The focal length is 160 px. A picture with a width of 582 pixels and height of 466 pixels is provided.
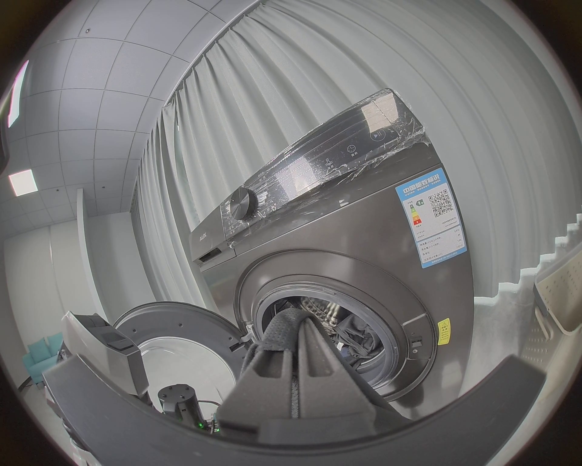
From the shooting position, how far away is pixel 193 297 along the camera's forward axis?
1.387 metres

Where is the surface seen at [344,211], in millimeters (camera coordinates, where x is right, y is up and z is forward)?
(70, 27, 205)

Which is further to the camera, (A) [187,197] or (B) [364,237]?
(A) [187,197]

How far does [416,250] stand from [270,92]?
44.54 inches

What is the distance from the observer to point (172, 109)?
4.222ft

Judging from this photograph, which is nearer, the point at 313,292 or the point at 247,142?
the point at 313,292

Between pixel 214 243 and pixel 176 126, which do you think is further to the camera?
pixel 176 126

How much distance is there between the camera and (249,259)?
312 mm

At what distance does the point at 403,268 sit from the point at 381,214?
79 mm

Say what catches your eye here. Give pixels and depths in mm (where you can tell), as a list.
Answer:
- curtain (272, 103): 809 mm
- fabric (282, 325)

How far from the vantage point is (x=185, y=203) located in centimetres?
125.1

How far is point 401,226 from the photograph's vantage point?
17.4cm

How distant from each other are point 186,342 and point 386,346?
440mm

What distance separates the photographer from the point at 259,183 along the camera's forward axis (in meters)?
0.267

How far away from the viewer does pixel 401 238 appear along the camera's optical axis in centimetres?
17.6

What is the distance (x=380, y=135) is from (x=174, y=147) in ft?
6.160

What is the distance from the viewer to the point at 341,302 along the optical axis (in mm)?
235

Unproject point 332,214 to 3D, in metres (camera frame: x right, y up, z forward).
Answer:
(0.056, 0.024, 0.213)
